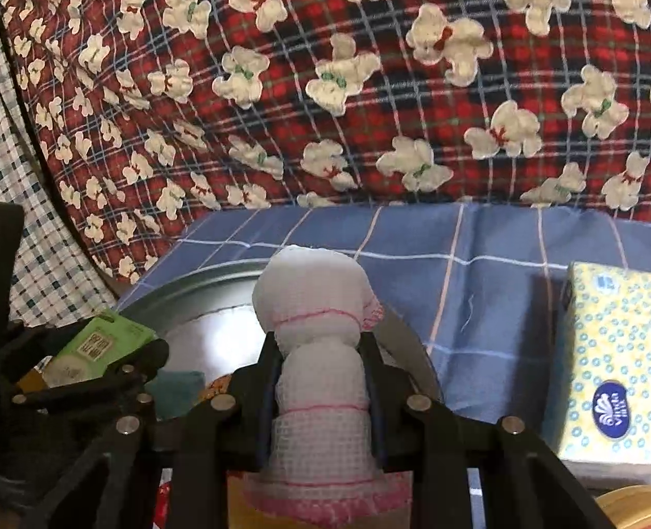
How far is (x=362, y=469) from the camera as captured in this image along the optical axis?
0.230ft

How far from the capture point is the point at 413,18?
0.20 meters

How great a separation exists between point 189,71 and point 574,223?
0.45 metres

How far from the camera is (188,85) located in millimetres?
308

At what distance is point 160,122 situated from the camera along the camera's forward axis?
381 millimetres

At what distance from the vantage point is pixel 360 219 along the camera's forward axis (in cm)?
35.1

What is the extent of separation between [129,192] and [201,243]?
0.918ft

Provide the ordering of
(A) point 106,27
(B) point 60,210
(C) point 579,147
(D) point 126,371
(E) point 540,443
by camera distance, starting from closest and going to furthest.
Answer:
(E) point 540,443, (D) point 126,371, (C) point 579,147, (A) point 106,27, (B) point 60,210

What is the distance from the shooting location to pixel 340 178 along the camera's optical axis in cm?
35.4

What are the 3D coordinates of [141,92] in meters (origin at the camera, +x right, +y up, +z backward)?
(-0.246, 0.231, -0.330)

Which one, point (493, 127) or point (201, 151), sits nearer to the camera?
point (493, 127)

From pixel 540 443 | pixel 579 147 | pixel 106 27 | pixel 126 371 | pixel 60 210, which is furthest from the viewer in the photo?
pixel 60 210

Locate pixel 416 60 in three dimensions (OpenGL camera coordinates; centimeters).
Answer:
(7.9, 17.3, -22.3)

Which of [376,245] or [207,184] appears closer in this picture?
[376,245]

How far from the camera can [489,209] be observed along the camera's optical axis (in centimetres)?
29.9

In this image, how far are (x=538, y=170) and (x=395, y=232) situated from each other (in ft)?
0.54

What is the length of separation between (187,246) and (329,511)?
41.2 cm

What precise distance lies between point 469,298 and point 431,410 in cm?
17.3

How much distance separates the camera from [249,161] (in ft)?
1.27

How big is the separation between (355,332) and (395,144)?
240 mm

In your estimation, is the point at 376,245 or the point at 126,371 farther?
the point at 376,245

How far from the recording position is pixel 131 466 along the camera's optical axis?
51 mm

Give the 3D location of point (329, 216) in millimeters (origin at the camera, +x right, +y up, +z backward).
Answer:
(5, 56, -371)
